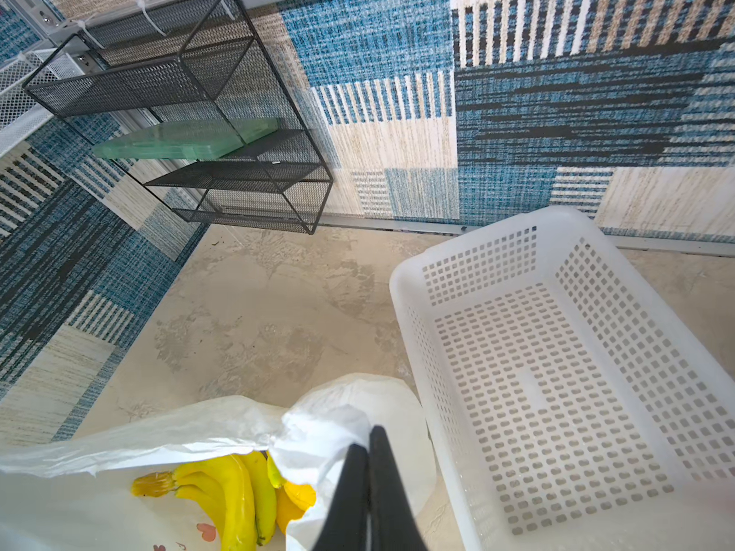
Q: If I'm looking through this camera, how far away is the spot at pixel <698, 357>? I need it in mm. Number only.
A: 294
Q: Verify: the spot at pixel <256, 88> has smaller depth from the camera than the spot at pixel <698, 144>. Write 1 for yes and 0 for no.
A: 0
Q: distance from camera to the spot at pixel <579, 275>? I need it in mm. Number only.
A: 418
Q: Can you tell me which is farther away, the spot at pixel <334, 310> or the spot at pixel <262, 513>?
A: spot at pixel <334, 310>
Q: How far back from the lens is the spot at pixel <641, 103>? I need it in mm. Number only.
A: 361
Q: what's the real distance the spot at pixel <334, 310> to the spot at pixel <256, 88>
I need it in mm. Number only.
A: 356
